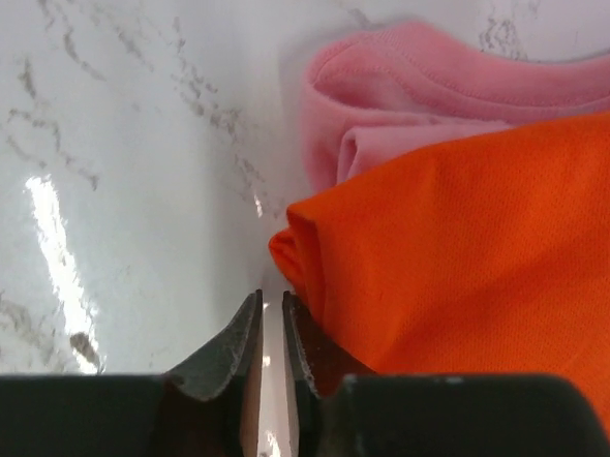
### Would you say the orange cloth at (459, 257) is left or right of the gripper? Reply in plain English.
For alignment with the orange cloth at (459, 257), the direction of travel is right.

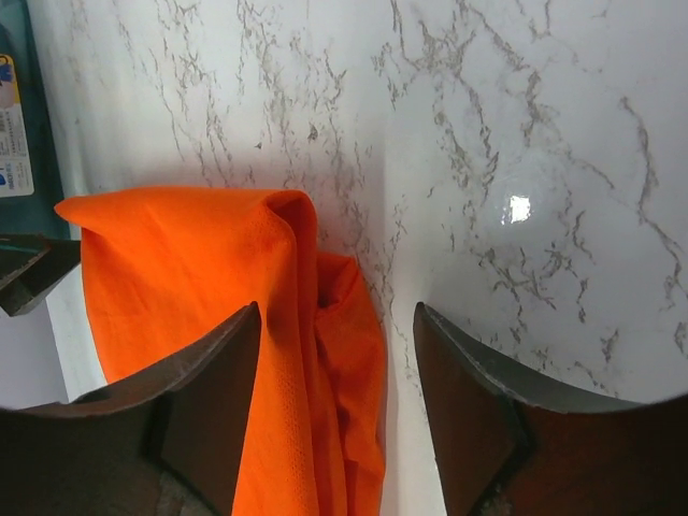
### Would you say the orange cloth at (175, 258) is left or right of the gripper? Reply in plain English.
For alignment with the orange cloth at (175, 258), the direction of travel is left.

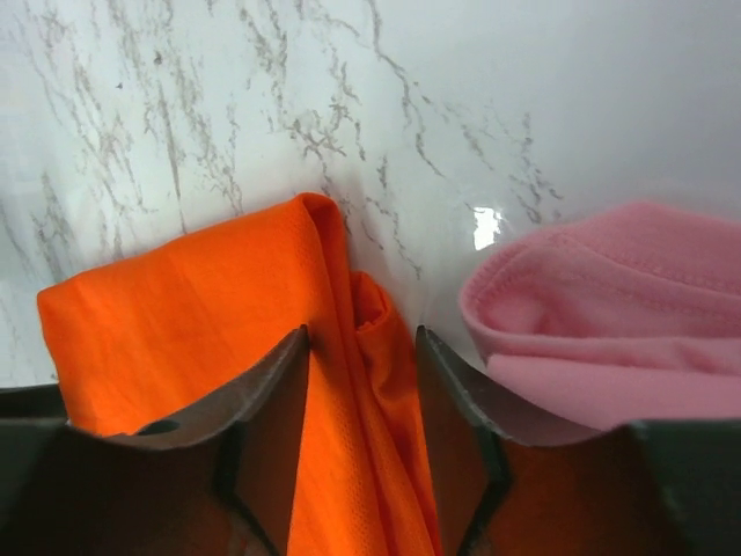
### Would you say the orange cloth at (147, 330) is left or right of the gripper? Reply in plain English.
For alignment with the orange cloth at (147, 330), the direction of travel is left.

